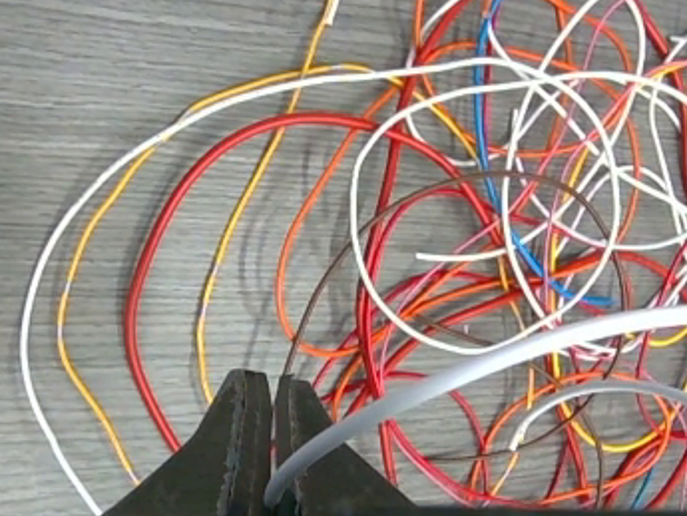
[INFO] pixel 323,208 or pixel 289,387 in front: Pixel 289,387.
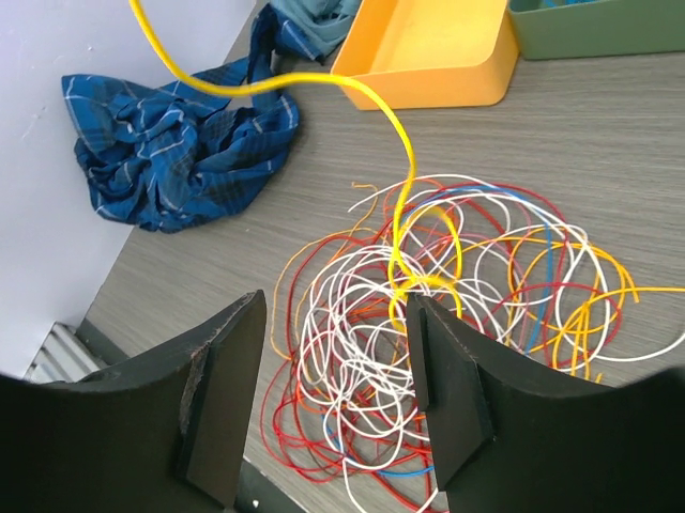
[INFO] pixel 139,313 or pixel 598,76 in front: Pixel 598,76.
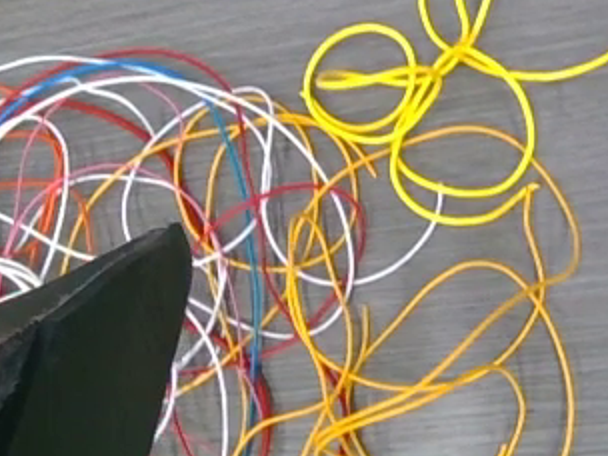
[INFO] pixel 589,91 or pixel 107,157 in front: Pixel 589,91.
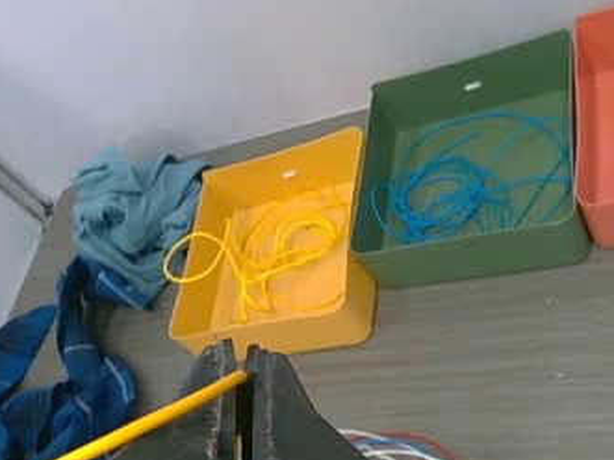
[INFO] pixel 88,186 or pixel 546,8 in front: Pixel 546,8.
